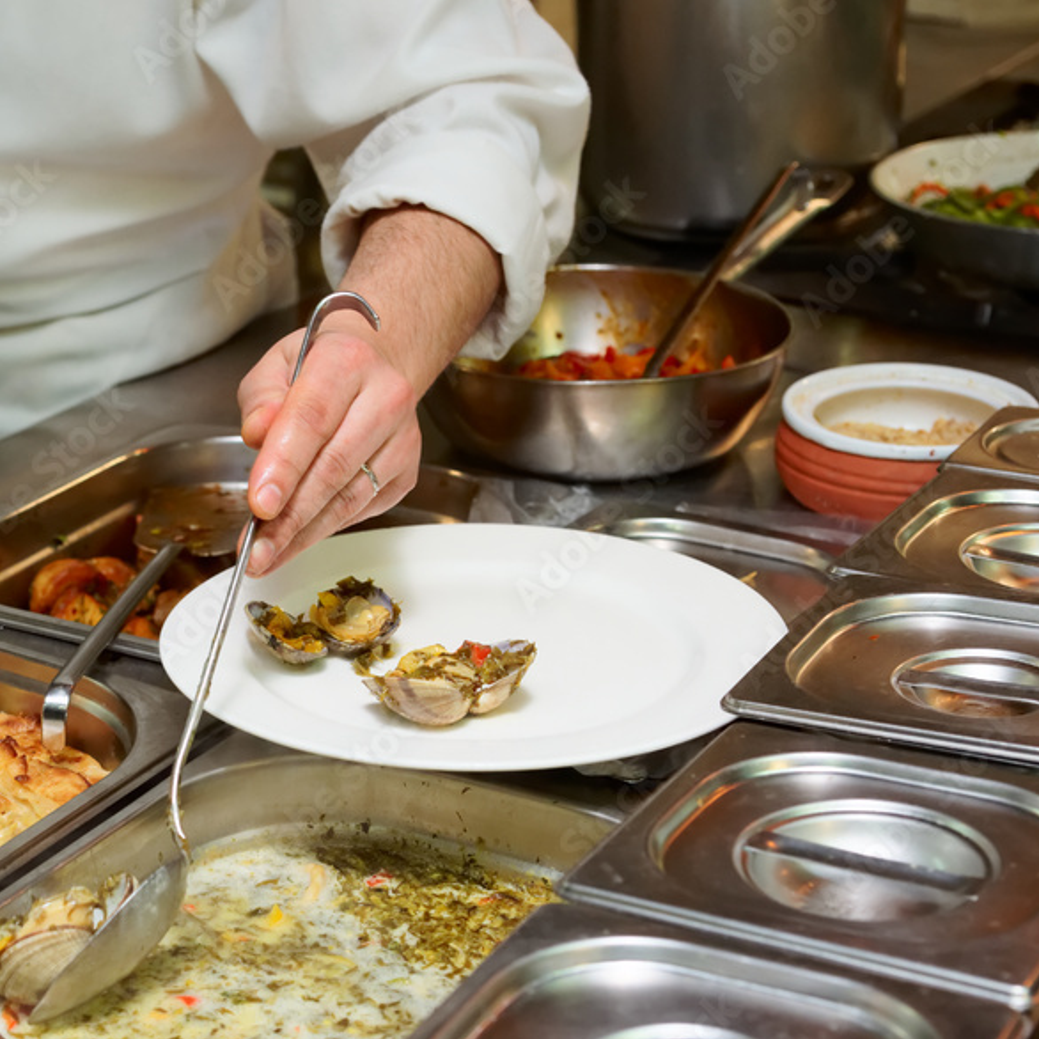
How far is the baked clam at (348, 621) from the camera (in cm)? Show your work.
Edges: (328, 650), (398, 606)
Actual size parallel to the image plane ≈ 5.9 cm
Size in pixels = √((398 - 328)² + (650 - 606)²) = 83 px
Focal length ≈ 1730 px
Depth = focal length × actual size / size in pixels = 1730 × 5.9 / 83 = 123.0 cm
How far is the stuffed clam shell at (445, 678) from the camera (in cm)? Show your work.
Edges: (363, 681), (536, 651)
Actual size parallel to the image plane ≈ 11.3 cm
Size in pixels = √((536 - 363)² + (681 - 651)²) = 176 px
Depth = focal length × actual size / size in pixels = 1730 × 11.3 / 176 = 111.1 cm
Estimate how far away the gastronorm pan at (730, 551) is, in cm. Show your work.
Edges: (587, 525), (826, 589)
Actual size parallel to the image plane ≈ 20.1 cm
Size in pixels = √((826 - 587)² + (589 - 525)²) = 247 px
Depth = focal length × actual size / size in pixels = 1730 × 20.1 / 247 = 140.8 cm
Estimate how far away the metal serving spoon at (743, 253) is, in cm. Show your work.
Edges: (642, 374), (850, 173)
Actual size parallel to the image plane ≈ 28.4 cm
Size in pixels = √((850 - 642)² + (374 - 173)²) = 289 px
Depth = focal length × actual size / size in pixels = 1730 × 28.4 / 289 = 170.0 cm
